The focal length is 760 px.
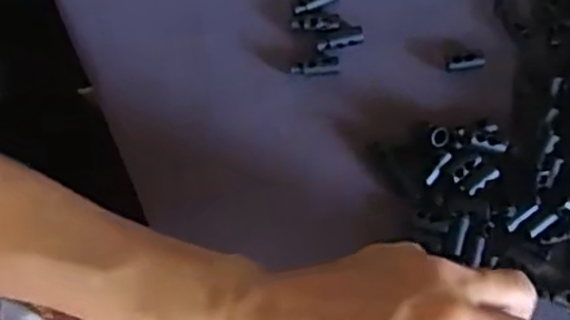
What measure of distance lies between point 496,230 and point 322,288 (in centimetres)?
10.6

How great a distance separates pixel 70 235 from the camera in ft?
0.933

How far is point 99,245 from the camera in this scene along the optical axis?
0.282m

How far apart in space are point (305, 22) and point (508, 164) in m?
0.123

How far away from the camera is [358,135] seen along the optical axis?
0.360 meters

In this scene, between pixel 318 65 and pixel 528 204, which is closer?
pixel 528 204

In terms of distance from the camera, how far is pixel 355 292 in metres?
0.267

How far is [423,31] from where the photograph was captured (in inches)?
14.78

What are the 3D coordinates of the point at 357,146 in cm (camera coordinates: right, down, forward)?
(3.5, -0.6, 35.9)

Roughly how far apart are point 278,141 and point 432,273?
0.415ft

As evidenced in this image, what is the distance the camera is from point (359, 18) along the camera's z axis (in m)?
0.382

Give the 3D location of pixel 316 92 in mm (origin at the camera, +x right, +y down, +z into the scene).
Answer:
(16, -33, 371)

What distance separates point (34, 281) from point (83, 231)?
0.92 inches

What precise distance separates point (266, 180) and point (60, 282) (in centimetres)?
11.3

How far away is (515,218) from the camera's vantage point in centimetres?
33.5

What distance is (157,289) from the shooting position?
0.272m

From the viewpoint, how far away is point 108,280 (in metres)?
0.273

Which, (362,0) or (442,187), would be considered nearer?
(442,187)

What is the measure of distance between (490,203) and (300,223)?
3.49 inches

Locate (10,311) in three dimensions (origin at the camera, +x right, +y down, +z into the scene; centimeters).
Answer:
(-11.8, 6.6, 34.9)
